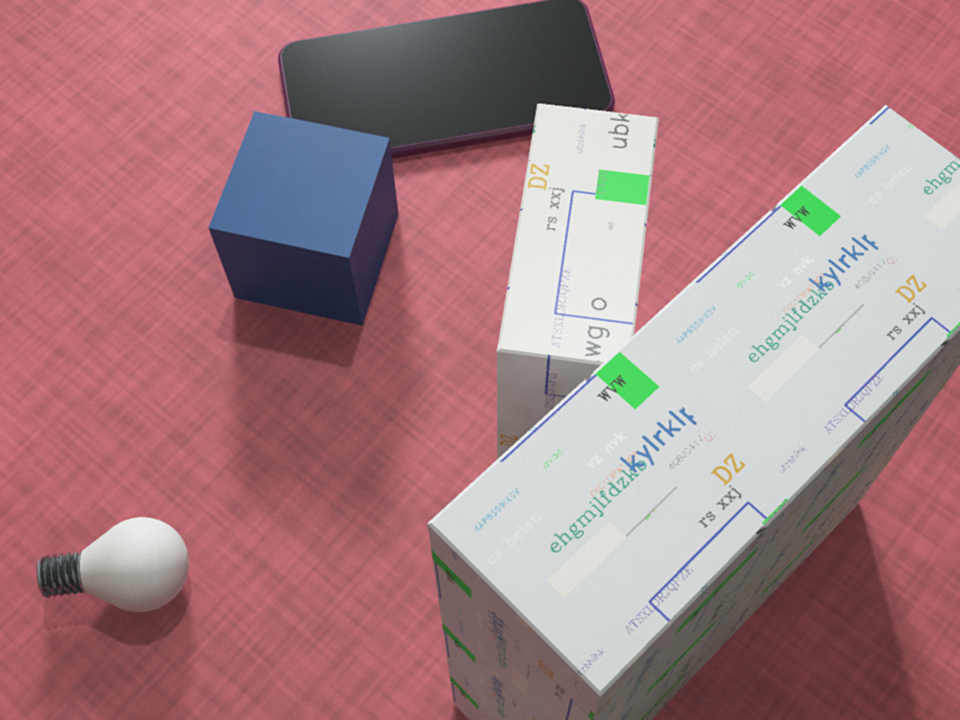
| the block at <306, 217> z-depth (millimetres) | 542 |
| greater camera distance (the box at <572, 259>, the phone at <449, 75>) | phone |
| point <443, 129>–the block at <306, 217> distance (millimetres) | 110 |
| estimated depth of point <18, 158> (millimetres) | 628 |
